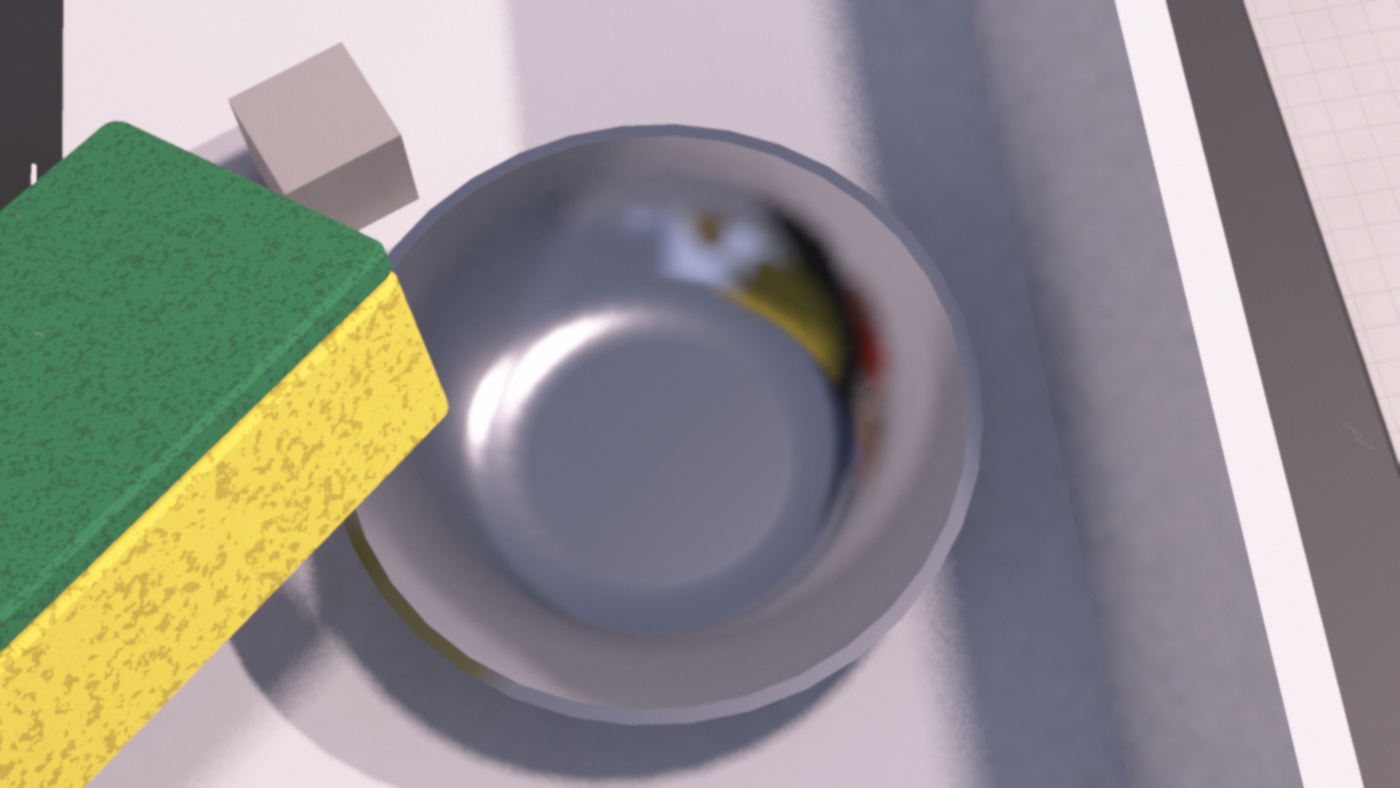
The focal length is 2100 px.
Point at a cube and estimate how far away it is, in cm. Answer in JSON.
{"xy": [327, 140], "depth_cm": 45.5}
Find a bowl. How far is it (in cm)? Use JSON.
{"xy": [672, 426], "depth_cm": 45.2}
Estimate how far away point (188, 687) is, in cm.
43.4
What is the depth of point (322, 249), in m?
0.326
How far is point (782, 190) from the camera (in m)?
0.449
